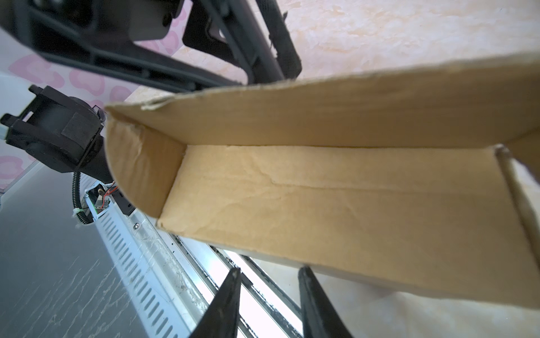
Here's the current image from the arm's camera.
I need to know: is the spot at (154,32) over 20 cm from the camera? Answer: No.
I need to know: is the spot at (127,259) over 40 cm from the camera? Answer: No.
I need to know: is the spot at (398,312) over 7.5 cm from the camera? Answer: Yes.
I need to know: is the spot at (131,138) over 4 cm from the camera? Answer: Yes.
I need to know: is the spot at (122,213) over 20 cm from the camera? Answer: Yes.
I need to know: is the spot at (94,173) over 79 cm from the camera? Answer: No.
